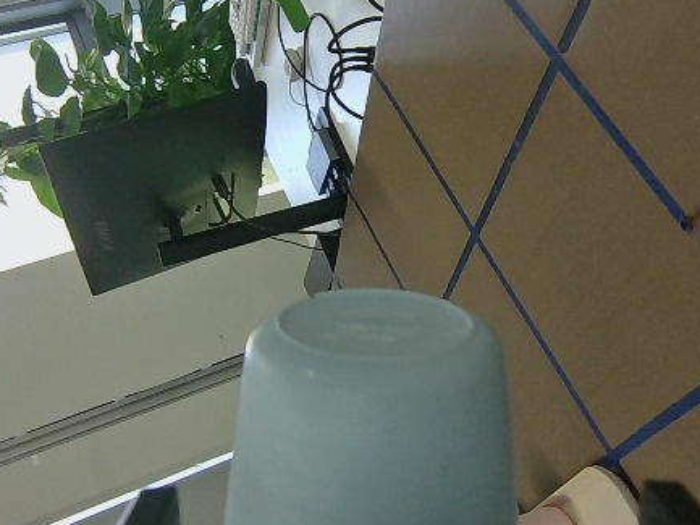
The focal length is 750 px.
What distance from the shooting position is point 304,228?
4.158ft

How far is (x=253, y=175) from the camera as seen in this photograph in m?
1.216

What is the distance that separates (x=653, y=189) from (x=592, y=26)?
117 mm

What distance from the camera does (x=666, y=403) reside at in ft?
1.840

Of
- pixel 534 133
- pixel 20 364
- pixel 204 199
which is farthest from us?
pixel 20 364

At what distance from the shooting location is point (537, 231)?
0.647 m

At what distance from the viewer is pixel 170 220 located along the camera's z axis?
1.222 meters

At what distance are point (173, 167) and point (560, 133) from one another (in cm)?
67.3

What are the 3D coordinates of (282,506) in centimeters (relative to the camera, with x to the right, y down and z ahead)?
(-1.4, 5.1, 15.9)

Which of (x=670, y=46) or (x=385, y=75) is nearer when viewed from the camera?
(x=670, y=46)

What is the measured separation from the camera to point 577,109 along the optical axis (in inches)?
21.35

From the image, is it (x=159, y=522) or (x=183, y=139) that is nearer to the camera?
(x=159, y=522)

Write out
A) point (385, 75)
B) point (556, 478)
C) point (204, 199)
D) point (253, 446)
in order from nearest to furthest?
point (253, 446)
point (556, 478)
point (385, 75)
point (204, 199)

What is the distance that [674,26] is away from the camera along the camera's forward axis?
437 mm

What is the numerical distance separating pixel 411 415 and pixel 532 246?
20.98 inches

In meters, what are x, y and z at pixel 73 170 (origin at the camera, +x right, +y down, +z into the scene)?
(-0.371, -0.124, 1.004)

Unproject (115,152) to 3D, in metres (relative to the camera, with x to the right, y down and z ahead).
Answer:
(-0.316, -0.148, 1.009)

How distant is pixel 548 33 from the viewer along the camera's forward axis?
54.5 centimetres

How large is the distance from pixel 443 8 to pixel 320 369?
57.7 centimetres

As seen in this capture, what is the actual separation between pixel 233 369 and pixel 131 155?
1.644 feet

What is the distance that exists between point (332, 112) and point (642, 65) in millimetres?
765

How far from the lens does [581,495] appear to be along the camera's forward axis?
72.2 cm

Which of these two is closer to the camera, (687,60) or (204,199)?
(687,60)
